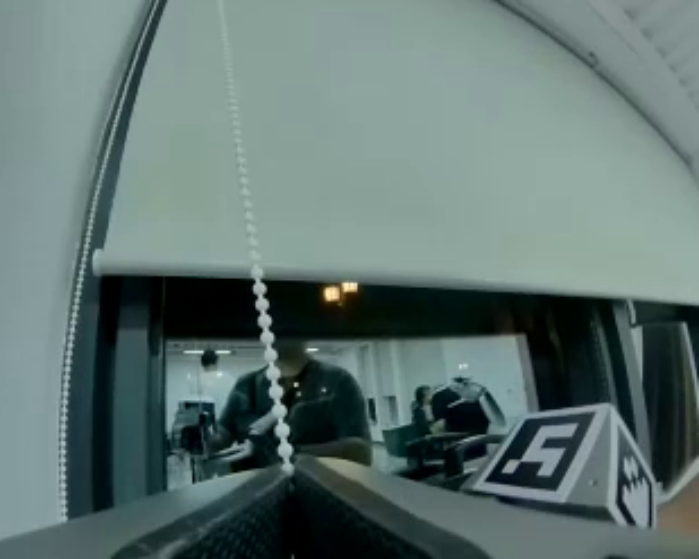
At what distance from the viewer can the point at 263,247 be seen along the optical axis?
0.291m

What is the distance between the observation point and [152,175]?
10.53 inches

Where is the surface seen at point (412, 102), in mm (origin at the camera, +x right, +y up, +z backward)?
(99, 260, -485)

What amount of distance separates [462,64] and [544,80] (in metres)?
0.410

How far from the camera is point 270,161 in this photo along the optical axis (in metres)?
0.330

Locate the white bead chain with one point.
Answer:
(283,428)

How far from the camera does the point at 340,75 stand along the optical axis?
1.436 feet

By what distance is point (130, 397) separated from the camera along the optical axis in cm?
24.6

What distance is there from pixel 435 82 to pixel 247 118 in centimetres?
36.7

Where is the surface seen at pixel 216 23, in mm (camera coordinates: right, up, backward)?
(-165, 352, -380)

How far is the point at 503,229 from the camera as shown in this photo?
0.466 metres

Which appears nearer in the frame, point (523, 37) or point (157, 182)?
point (157, 182)

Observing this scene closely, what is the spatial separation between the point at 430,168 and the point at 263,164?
22.4 cm

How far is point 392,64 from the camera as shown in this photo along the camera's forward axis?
0.510m

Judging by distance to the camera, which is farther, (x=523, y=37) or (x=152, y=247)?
(x=523, y=37)

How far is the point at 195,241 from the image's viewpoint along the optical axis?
0.266 metres

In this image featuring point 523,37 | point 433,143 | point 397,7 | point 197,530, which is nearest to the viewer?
point 197,530

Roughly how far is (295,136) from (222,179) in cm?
10.4
